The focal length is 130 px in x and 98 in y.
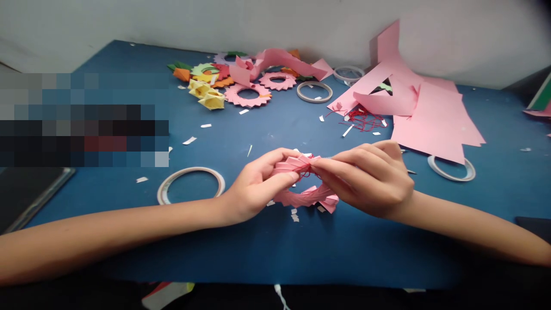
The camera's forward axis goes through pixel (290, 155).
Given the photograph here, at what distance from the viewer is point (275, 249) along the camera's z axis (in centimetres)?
19.2

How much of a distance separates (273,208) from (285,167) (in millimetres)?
109

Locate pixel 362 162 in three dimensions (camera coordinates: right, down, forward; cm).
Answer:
(5.9, 0.8, 11.1)

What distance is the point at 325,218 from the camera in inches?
8.46

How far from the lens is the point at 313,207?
0.220 m

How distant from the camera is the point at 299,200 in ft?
0.584

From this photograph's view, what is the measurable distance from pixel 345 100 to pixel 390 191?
0.315 m

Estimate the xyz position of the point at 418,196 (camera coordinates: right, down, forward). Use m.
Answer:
(0.141, 0.060, 0.149)

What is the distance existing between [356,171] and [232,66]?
36.2 cm

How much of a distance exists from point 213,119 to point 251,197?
247 mm

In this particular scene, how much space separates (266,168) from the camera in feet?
0.479

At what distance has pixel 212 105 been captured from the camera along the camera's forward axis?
27.8cm

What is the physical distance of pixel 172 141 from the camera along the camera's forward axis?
250 mm

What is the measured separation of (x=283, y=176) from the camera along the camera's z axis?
13.1 cm

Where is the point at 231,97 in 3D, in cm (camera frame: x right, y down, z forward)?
(-12.8, -16.5, 29.1)

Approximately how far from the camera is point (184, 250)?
0.609 ft

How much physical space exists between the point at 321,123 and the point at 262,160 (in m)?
0.206

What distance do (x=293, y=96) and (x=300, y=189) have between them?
11.03 inches
